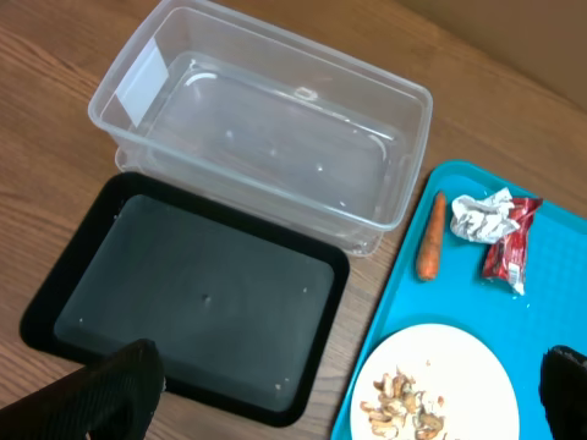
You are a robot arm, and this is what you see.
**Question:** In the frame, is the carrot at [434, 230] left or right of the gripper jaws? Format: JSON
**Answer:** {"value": "right"}

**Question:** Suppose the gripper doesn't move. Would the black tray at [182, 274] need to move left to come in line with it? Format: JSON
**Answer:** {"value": false}

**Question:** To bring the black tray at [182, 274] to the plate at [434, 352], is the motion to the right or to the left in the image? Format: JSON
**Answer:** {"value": "right"}

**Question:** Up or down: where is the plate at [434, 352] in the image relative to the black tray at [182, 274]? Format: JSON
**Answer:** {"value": "down"}

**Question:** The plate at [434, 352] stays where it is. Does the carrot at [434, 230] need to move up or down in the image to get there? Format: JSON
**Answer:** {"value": "down"}

